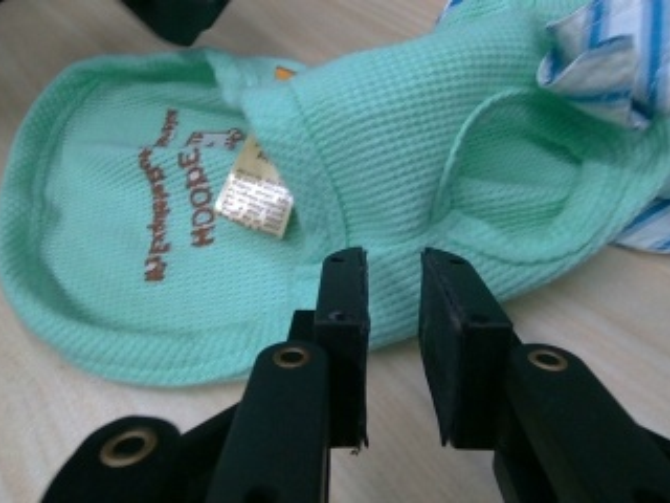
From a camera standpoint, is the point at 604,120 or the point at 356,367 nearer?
the point at 356,367

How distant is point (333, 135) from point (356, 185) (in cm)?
1.4

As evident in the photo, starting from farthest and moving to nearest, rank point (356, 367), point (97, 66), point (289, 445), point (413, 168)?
point (97, 66), point (413, 168), point (356, 367), point (289, 445)

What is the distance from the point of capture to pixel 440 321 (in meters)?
0.079

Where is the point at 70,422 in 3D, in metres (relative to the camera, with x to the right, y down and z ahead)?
(-0.082, 0.053, 0.143)

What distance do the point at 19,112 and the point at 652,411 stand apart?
0.938 ft

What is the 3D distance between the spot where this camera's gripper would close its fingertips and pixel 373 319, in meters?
0.013

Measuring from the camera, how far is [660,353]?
12.5cm

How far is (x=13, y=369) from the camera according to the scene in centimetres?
15.5

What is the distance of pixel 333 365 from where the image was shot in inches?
2.79

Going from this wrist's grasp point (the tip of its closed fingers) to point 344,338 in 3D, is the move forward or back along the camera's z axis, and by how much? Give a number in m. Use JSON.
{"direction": "back", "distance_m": 0.043}

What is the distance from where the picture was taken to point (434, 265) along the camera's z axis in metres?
0.093

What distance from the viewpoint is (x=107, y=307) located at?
0.519 ft

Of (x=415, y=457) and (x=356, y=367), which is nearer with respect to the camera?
(x=356, y=367)

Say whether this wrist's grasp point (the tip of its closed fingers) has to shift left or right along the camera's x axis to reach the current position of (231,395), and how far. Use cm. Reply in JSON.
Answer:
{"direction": "left", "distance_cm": 4.1}

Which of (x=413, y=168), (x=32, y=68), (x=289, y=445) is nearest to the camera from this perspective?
(x=289, y=445)

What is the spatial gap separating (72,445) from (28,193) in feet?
0.341

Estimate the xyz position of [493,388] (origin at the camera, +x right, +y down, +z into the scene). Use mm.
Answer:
(24, 21, 69)

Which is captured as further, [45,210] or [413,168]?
[45,210]

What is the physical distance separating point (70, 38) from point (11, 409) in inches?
8.03

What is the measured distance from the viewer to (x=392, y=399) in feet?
0.428

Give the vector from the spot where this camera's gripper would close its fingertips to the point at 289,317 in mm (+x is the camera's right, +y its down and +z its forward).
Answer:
(-24, 12, 13)

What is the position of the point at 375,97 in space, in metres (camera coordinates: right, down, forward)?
(0.011, -0.041, 0.121)

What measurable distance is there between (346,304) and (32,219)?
162 millimetres

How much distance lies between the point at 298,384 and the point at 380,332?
0.061m

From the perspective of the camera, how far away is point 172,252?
164 mm

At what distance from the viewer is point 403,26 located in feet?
0.700
